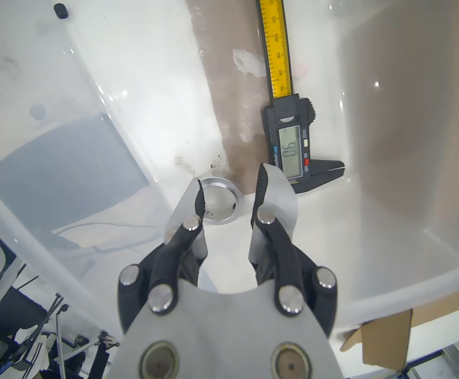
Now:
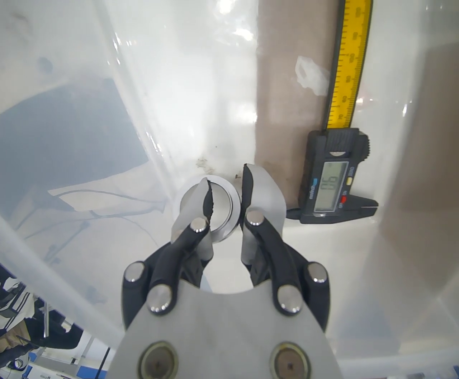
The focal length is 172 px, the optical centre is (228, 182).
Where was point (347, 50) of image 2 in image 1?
[271, 32]
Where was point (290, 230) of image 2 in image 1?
hidden
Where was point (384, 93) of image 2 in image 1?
[314, 62]
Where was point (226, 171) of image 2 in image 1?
[201, 163]
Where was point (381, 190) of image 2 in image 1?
[346, 150]
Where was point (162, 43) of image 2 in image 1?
[124, 65]
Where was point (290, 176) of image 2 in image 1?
[259, 154]
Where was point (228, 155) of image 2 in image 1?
[200, 147]
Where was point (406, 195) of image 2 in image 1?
[368, 147]
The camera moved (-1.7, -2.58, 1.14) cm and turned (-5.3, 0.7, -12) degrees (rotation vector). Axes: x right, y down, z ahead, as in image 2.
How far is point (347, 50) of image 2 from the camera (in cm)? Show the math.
Match in image 1: (271, 32)
Lens distortion: too large to triangulate
Depth ≈ 7.9 cm
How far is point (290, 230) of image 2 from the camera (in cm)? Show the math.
Match in image 1: hidden, so can't triangulate
Depth ≈ 15.6 cm
